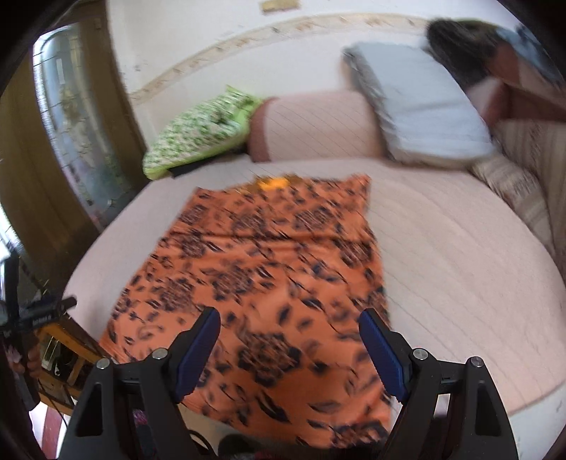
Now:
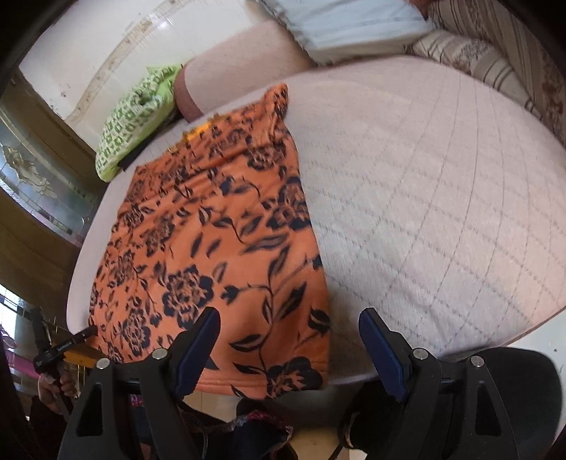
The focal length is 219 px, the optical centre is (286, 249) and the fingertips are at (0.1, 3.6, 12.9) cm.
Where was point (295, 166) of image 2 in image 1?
[381, 275]
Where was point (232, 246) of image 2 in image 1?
[324, 329]
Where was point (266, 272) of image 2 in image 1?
[355, 359]
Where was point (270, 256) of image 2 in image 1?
[359, 348]
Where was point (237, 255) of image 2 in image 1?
[330, 339]
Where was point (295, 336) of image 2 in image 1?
[365, 406]
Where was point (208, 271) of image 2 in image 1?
[298, 344]
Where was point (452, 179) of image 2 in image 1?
[480, 314]
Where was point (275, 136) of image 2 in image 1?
[363, 236]
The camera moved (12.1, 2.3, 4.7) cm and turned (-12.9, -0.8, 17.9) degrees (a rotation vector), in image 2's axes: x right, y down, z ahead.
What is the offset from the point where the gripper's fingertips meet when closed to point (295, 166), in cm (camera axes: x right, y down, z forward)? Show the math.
Same point in image 1: (381, 275)
Lens distortion: too large to triangulate
Estimated depth ≈ 23.0 cm
Right of the camera ≈ 1.0 cm
Down from the camera ≈ -9.2 cm
From the fingertips = (right, down, depth) - fingertips = (1.0, -9.2, 23.0) - (0.1, 3.6, 12.9) = (0.9, -12.8, 10.1) cm
Between the fingers? no
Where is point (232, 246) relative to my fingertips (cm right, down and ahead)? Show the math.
Same point in image 1: (324, 329)
Lens distortion: small
With the camera's turn undone = (324, 329) rotated by (12.9, 0.8, -17.9) degrees = (340, 262)
Disparity in x = 340 - 232 = 108 px
Pixels from centre = 340 - 286 = 54 px
Depth = (focal length × move right - pixels from centre × move ahead) / disparity = (219 × 12.1 - 54 × 4.7) / 108 = (2649.9 - 253.8) / 108 = 2396.1 / 108 = 22.2 cm
Right of the camera = (x - centre x) × depth / focal length = (232 - 286) × 22.2 / 219 = -5.5 cm
Down from the camera = (y - centre y) × depth / focal length = (246 - 249) × 22.2 / 219 = -0.3 cm
From the fingertips = (right, down, depth) - fingertips = (-5.5, -0.3, 22.2) - (0.1, 3.6, 12.9) = (-5.6, -3.9, 9.3) cm
Between the fingers? no
